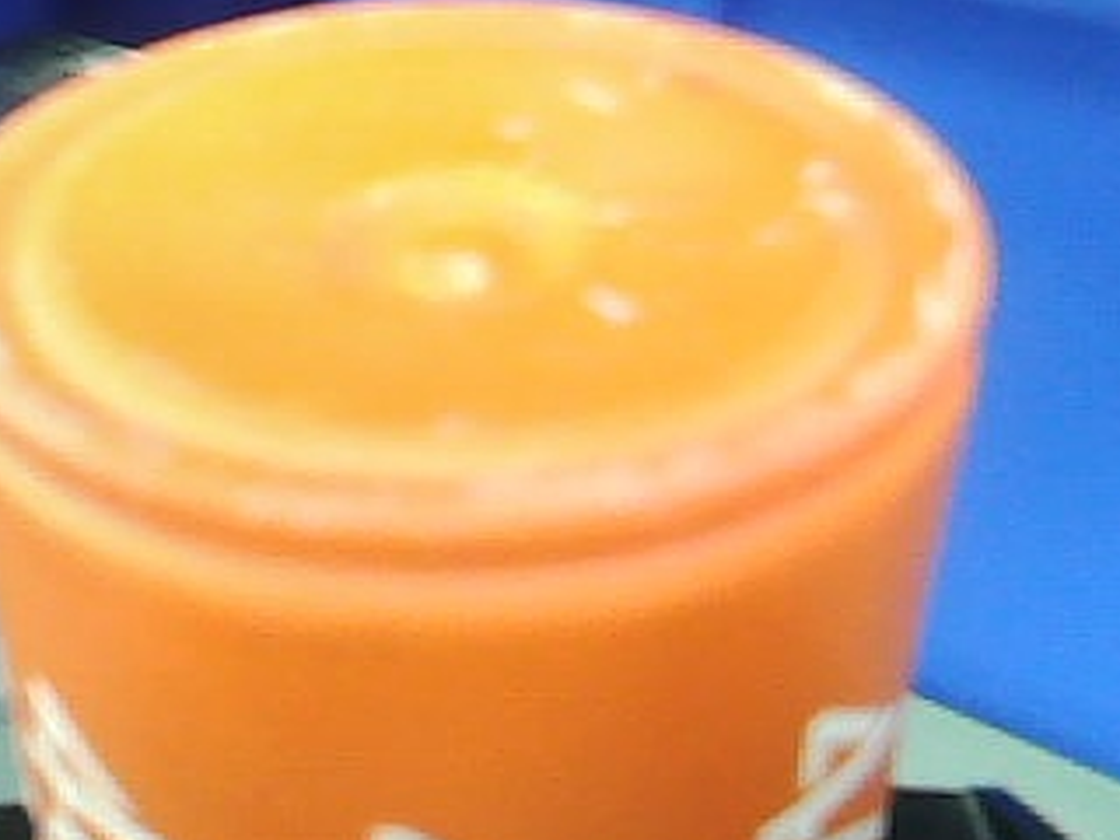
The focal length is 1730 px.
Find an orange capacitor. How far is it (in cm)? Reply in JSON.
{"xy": [449, 537], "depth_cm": 6.1}
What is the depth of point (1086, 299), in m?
0.276
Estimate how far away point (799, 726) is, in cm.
7.0
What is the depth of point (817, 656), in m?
0.068
